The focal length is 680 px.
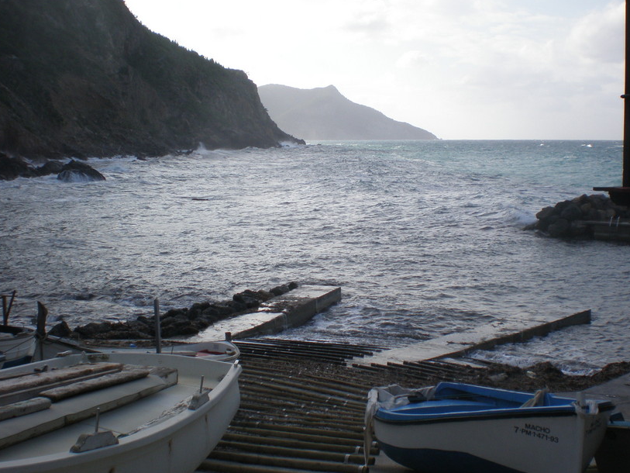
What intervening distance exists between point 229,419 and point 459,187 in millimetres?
48791

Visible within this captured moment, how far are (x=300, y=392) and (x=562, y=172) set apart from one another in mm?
69244

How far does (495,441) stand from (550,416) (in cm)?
46

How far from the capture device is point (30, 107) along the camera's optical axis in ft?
179

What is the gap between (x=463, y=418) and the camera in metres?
4.82

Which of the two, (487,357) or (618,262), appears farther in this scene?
(618,262)

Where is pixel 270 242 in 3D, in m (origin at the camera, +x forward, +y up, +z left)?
(27.15, -0.23, 1.80)

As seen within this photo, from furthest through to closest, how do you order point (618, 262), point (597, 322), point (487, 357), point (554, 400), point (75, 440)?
point (618, 262) → point (597, 322) → point (487, 357) → point (554, 400) → point (75, 440)

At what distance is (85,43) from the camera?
7088 centimetres

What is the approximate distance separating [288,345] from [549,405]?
7.19 m

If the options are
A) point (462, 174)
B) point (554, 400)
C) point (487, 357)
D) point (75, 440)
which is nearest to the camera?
point (75, 440)

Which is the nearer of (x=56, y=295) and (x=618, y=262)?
(x=56, y=295)

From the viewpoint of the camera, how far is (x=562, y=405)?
174 inches

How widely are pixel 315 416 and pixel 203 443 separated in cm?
295

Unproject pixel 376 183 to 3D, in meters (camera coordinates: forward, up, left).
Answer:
(55.58, 4.35, -5.08)

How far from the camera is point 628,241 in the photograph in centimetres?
2733

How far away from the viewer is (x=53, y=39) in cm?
6662

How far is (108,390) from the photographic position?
176 inches

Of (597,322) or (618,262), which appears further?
(618,262)

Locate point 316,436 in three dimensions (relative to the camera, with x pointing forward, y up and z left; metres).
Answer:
(6.27, -1.85, -0.01)

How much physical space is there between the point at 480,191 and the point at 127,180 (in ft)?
82.8

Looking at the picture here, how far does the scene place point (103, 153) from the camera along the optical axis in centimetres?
6242

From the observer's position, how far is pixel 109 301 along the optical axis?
16.7 m
